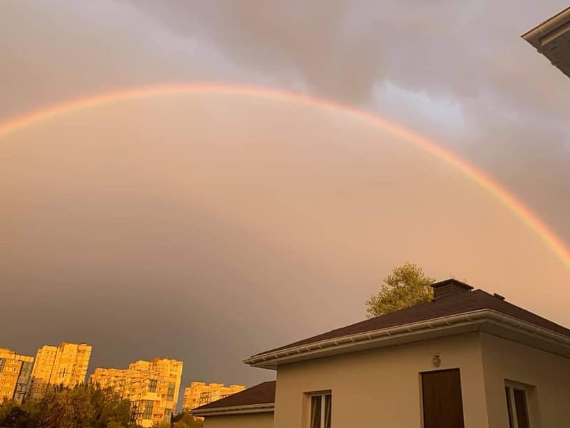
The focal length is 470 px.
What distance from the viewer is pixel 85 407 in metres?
47.5

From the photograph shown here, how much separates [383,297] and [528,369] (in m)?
26.0

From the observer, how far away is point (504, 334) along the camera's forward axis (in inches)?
353

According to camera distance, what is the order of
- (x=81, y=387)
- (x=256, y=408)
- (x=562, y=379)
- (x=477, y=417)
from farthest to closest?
(x=81, y=387) > (x=256, y=408) > (x=562, y=379) > (x=477, y=417)

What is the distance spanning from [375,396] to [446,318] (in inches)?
113

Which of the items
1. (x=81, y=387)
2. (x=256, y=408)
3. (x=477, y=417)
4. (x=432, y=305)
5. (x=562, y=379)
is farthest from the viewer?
(x=81, y=387)

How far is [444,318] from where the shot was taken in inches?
343

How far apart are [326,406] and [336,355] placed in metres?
1.39

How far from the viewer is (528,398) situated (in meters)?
9.31

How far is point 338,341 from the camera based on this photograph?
1085cm

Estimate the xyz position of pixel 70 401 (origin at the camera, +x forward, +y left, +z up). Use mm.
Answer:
(47758, 21577, -18877)

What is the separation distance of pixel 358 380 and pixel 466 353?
290 centimetres

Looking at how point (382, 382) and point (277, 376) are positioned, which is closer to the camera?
point (382, 382)

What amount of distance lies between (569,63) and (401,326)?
18.2ft

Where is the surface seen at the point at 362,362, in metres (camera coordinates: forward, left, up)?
(10.95, -1.83, -3.49)

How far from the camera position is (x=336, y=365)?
1161 centimetres

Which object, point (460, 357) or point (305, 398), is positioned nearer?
point (460, 357)

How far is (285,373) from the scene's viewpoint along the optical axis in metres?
13.1

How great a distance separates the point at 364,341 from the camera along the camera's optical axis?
407 inches

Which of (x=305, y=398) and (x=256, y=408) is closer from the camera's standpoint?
(x=305, y=398)

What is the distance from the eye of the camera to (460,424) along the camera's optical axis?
28.4 feet

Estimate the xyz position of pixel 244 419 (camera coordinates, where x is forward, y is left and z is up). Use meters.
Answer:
(16.50, 1.43, -7.22)

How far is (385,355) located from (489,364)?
245 centimetres
